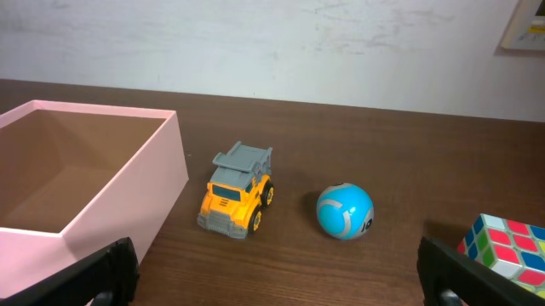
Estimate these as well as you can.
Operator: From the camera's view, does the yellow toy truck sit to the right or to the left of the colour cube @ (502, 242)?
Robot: left
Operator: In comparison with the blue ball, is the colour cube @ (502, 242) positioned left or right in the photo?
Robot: right
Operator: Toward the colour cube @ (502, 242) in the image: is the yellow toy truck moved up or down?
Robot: down
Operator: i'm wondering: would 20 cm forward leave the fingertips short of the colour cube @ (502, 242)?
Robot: no
